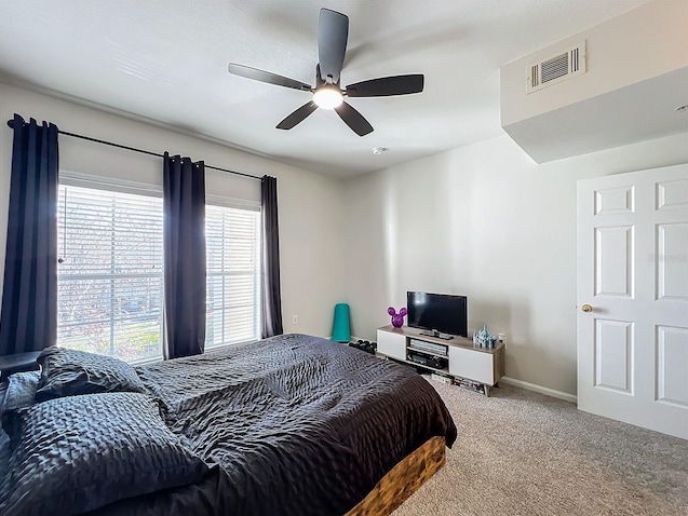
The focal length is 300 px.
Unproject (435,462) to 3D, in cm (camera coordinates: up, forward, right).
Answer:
(-125, 182, 56)

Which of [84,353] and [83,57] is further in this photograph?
[83,57]

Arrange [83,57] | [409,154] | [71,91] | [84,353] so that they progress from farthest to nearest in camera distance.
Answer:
[409,154] > [71,91] > [83,57] > [84,353]

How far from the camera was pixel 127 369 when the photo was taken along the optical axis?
1.68 meters

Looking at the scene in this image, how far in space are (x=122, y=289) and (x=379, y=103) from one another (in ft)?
9.55

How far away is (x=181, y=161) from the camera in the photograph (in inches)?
122

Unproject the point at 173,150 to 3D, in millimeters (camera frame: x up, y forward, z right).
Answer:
(1131, 3134, -1798)

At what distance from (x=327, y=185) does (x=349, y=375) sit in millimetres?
3433

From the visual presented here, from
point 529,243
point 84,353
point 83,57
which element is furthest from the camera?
point 529,243

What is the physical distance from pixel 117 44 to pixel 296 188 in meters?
2.55

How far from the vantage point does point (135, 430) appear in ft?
3.34

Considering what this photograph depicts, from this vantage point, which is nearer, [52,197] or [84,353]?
[84,353]

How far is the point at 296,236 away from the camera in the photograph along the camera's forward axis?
170 inches

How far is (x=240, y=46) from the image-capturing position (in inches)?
75.9

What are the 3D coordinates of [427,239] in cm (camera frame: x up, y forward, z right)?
(25, 398, 111)

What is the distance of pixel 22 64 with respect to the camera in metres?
2.07

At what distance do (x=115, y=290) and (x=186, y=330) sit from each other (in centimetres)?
73

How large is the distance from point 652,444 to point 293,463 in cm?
271

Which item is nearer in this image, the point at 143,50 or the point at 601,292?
the point at 143,50

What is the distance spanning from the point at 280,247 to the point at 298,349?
77.4 inches

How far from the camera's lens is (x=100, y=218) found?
2714 millimetres

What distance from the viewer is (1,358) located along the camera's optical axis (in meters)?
2.05

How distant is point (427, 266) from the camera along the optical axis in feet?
13.0
